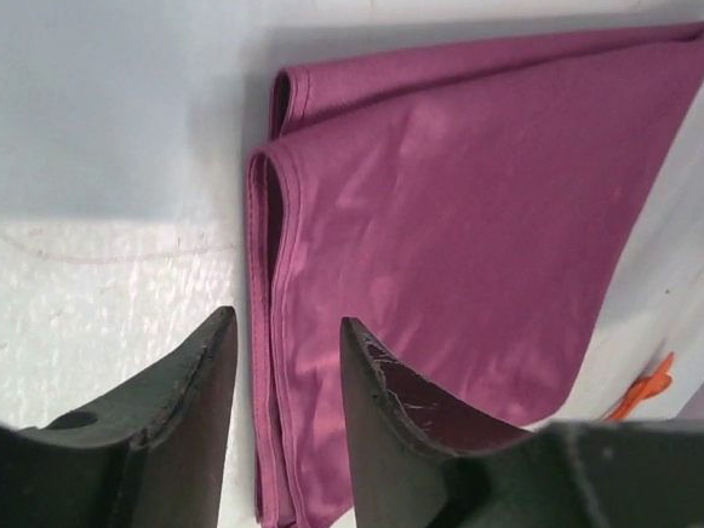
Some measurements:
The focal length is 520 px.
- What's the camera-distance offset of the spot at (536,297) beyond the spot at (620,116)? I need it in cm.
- ~6 cm
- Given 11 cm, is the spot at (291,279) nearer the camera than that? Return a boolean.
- false
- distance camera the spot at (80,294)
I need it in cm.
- ~15 cm
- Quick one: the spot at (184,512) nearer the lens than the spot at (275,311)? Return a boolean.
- true
